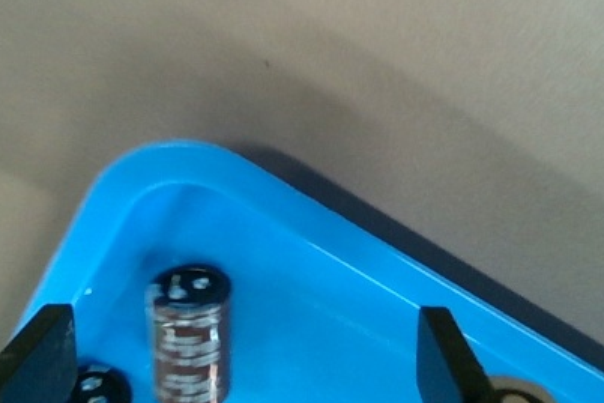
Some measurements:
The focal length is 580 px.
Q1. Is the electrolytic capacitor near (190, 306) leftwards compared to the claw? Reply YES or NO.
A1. YES

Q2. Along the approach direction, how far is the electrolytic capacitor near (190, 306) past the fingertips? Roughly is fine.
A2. 0.03m

